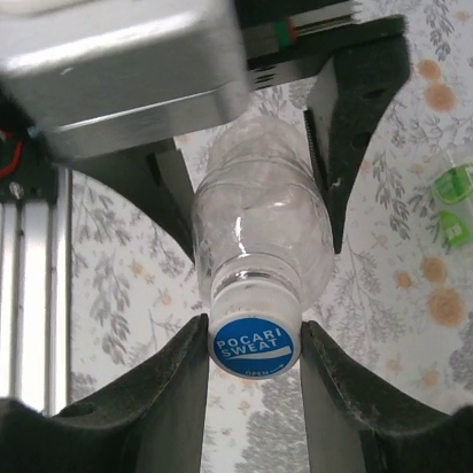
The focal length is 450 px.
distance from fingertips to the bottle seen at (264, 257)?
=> Around 2.8 cm
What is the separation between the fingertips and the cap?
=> Around 1.4 cm
